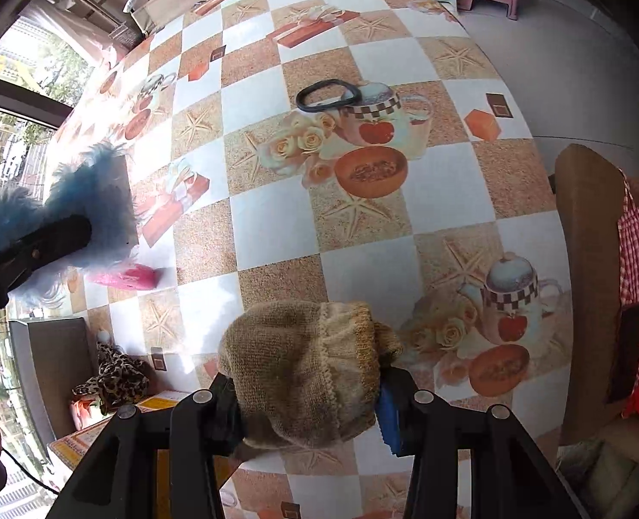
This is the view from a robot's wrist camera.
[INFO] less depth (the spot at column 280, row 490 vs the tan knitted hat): The tan knitted hat.
